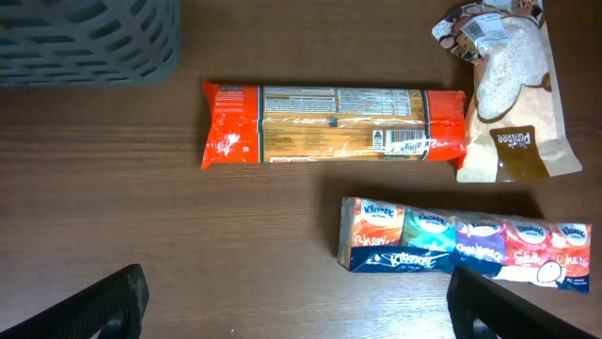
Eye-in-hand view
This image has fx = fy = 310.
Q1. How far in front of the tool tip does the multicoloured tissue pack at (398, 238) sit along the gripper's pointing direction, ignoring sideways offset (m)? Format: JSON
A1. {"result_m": 0.167}

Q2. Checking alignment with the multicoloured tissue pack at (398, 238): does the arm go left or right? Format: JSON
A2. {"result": "right"}

